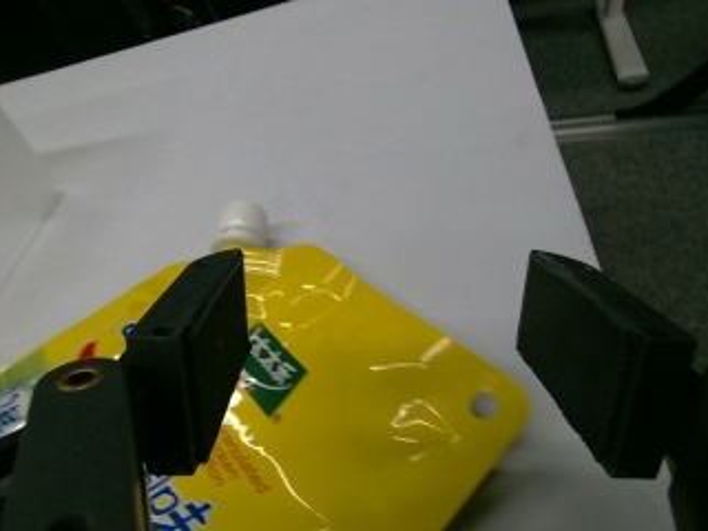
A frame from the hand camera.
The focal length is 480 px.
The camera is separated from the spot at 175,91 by thirty-five centimetres.
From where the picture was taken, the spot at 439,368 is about fifteen centimetres away.
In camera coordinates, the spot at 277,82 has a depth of thirty-two centimetres.
